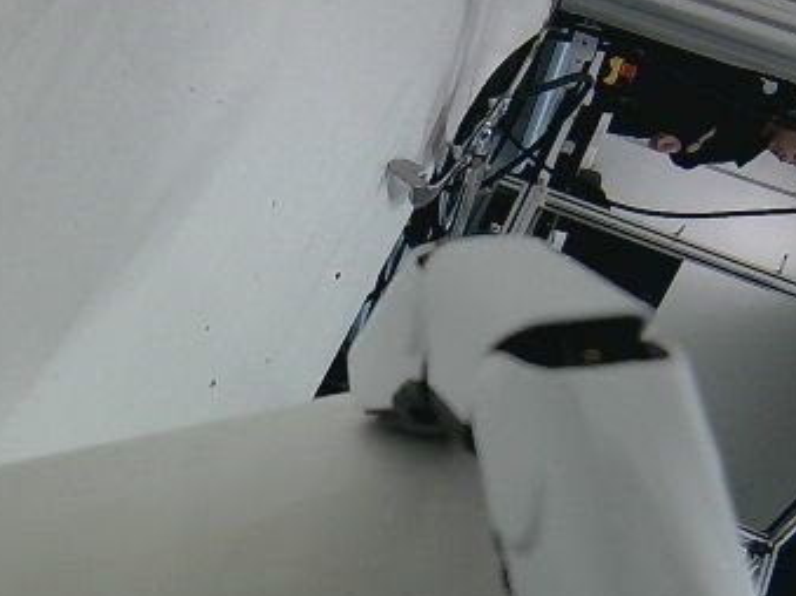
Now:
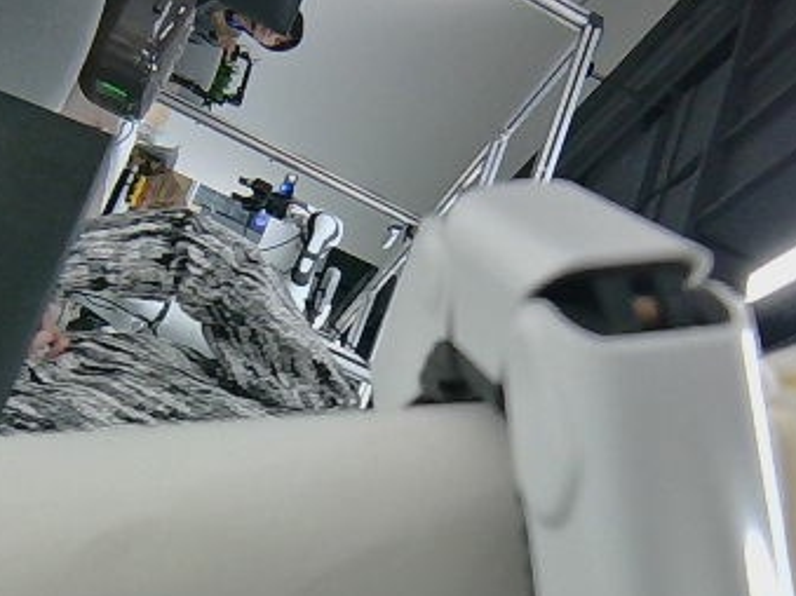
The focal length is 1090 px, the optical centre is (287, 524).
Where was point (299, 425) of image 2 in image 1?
moved
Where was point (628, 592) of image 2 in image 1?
moved
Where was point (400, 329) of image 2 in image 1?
moved
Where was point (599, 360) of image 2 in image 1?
moved
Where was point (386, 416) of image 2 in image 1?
moved
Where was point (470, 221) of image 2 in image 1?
moved
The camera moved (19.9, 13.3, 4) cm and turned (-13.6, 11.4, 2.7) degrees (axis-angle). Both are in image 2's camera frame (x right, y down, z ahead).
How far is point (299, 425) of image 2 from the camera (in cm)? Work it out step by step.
Match in image 1: it moved, so can't triangulate
Depth ≈ 12.8 cm
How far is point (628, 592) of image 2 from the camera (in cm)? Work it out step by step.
Match in image 1: it moved, so can't triangulate
Depth ≈ 9.3 cm
